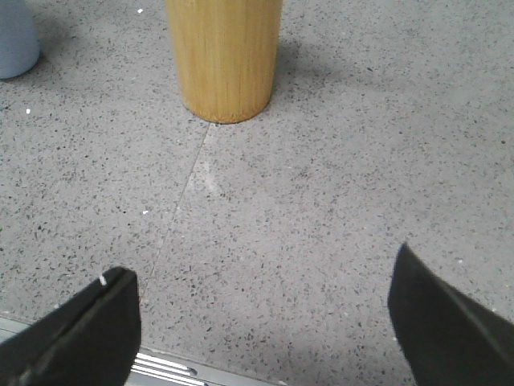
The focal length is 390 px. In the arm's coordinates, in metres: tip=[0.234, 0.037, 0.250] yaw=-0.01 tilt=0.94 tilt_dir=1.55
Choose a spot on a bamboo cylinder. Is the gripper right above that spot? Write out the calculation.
Bamboo cylinder: pixel (226, 39)
Where the gripper would land: (260, 369)
Gap right in the picture ≈ -0.020 m
Gap up in the picture ≈ 0.182 m
Picture right, in the arm's axes = (cos(yaw), sin(yaw)) = (cos(-0.01), sin(-0.01)) = (1.000, -0.010)
Picture up, in the arm's axes = (-sin(yaw), cos(yaw)) = (0.010, 1.000)
Move = gap right × picture right + gap up × picture up = -0.020 × (1.000, -0.010) + 0.182 × (0.010, 1.000) = (-0.018, 0.182) m
Target = tip + move = (0.234, 0.037) + (-0.018, 0.182) = (0.216, 0.219) m
Distance to move = √((-0.018)² + 0.182²) = 0.183 m
Lined up (within 0.02 m)? 0.183 ≥ 0.02, so no
